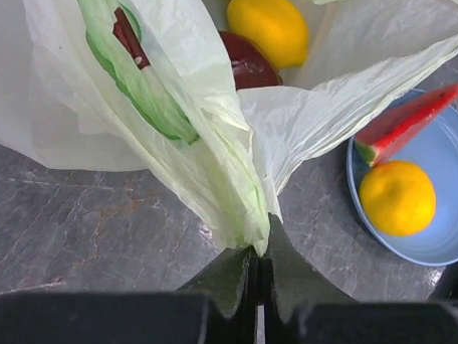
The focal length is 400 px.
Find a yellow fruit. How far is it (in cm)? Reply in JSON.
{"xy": [397, 193], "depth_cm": 36.9}
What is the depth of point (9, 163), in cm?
30.8
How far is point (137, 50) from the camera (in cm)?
12.0
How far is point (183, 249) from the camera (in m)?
0.343
